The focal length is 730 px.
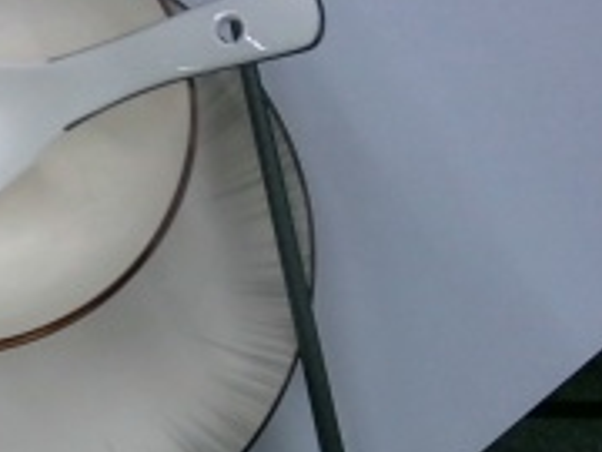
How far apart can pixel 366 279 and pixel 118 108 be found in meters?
0.106

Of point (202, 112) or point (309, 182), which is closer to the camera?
point (202, 112)

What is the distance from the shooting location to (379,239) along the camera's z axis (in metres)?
0.266

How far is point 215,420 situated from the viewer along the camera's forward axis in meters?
0.222

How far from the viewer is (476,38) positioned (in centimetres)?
28.9

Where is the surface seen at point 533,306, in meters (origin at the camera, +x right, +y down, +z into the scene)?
(0.084, 0.030, 0.283)

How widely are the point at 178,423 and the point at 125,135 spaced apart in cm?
9.1

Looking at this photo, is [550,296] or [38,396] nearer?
[38,396]

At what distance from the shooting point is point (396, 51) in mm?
278

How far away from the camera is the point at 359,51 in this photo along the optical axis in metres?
0.273

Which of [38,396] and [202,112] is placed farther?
[202,112]

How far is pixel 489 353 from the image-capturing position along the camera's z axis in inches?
10.82

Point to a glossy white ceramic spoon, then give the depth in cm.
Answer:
[51,85], 18.1 cm

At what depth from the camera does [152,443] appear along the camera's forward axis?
221 millimetres

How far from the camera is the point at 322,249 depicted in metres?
0.258

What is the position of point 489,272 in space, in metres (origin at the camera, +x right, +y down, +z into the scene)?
(0.068, 0.018, 0.278)

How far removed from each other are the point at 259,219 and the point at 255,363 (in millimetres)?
46

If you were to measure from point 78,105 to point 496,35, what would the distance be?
0.576 ft
